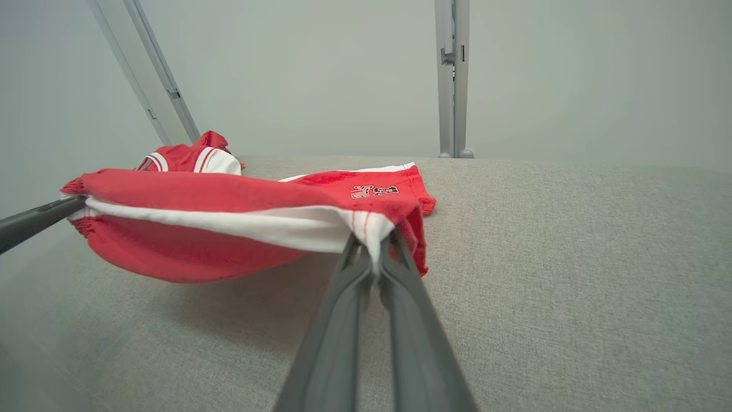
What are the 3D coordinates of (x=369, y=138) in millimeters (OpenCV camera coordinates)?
(12, -194, 826)

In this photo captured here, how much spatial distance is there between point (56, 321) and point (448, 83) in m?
0.796

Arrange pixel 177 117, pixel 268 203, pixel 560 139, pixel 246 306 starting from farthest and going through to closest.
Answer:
pixel 177 117
pixel 560 139
pixel 246 306
pixel 268 203

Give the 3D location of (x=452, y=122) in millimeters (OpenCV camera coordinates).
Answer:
(225, -213, 722)

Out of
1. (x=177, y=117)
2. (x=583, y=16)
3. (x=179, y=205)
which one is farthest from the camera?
(x=177, y=117)

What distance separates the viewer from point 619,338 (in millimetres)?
179

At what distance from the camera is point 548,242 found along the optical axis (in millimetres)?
259

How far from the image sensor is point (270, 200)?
0.132 meters

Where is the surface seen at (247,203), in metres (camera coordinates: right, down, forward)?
(-0.059, -0.001, 0.139)

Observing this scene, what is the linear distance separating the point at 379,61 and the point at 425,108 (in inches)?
6.47

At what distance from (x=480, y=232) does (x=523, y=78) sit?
51.4 cm

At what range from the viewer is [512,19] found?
0.568 m

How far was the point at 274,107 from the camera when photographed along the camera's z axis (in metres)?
0.887

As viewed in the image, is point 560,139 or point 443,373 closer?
point 443,373

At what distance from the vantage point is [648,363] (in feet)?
0.537

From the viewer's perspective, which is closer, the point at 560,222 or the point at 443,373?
the point at 443,373

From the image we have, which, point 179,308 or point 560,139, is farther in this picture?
point 560,139

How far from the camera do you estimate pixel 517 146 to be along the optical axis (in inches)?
27.64

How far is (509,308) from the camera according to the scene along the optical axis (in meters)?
0.211

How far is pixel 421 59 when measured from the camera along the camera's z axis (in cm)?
66.2

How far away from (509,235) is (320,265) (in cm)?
19.0

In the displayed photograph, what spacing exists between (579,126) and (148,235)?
800 mm

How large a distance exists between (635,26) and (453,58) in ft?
1.118
